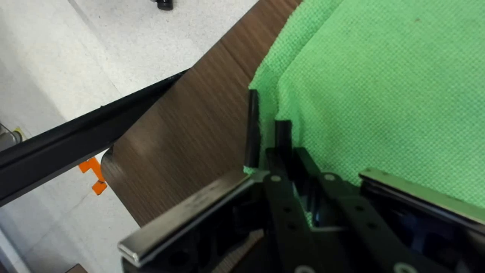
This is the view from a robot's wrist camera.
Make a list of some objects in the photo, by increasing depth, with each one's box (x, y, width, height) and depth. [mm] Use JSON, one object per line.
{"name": "black metal beam", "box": [0, 71, 185, 135], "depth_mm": 168}
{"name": "orange plastic part", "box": [78, 157, 29, 38], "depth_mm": 1192}

